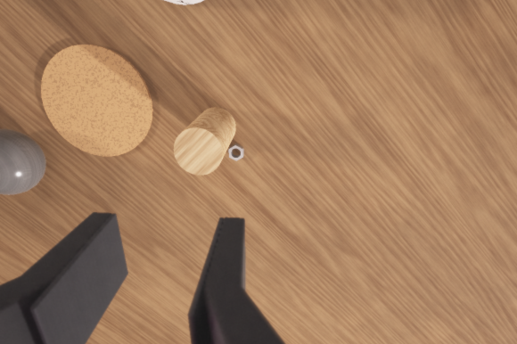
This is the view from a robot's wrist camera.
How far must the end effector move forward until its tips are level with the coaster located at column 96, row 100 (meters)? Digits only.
0.240
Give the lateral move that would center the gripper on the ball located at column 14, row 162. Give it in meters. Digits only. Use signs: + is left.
+0.191
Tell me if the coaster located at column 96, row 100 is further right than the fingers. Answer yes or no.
no
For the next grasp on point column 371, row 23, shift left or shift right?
right
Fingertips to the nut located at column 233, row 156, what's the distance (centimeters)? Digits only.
24.7
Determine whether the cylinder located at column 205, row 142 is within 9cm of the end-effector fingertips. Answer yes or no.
no
